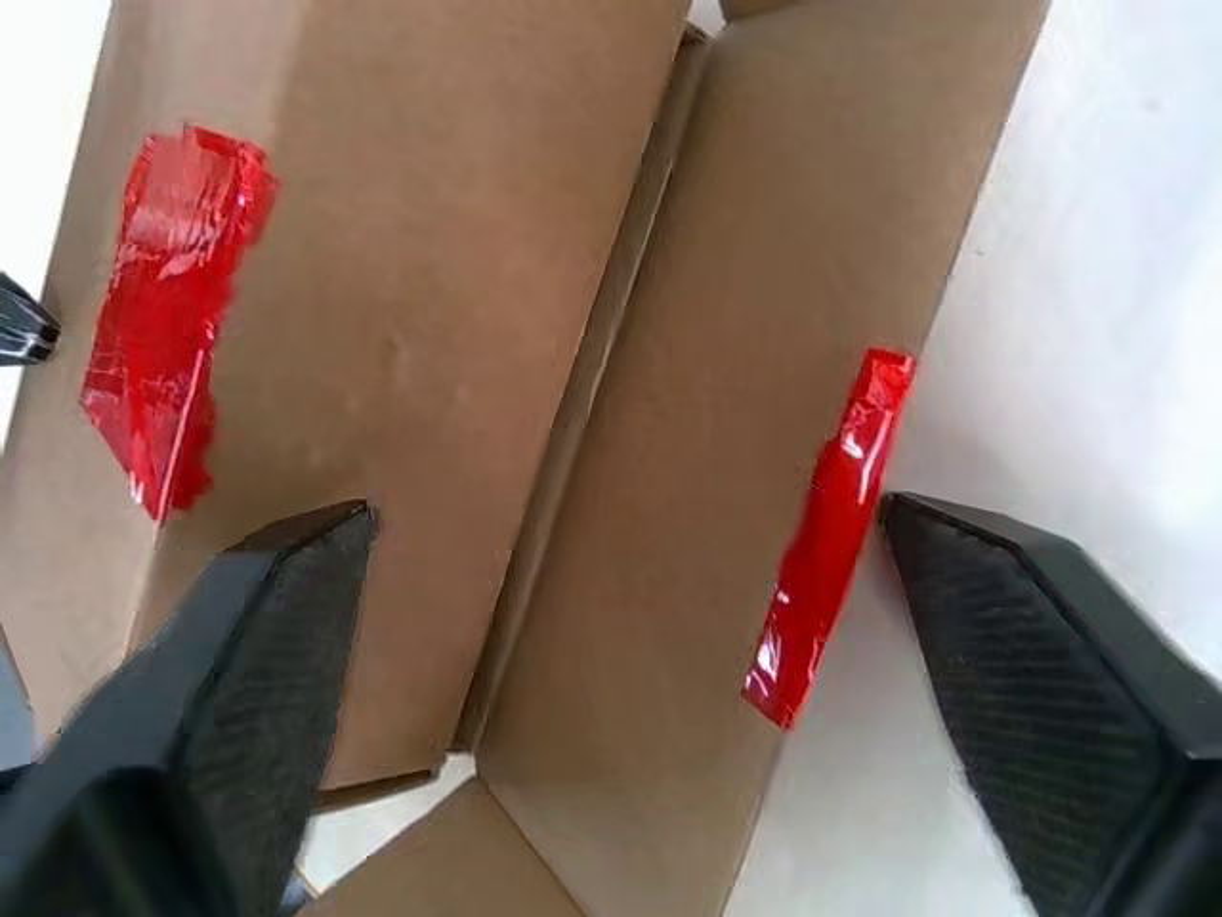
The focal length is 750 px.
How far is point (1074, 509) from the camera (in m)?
0.09
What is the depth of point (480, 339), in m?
0.10
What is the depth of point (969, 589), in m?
0.08
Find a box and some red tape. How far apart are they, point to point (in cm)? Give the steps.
Box: at (846, 119), depth ≈ 10.3 cm
Red tape: at (821, 558), depth ≈ 8.5 cm
Offset in the image plane ≈ 5.9 cm
Depth offset = 10.3 − 8.5 = 1.8 cm
Straight-line distance = √(offset in the image plane² + depth offset²) = √(5.9² + 1.8²) = 6.2 cm
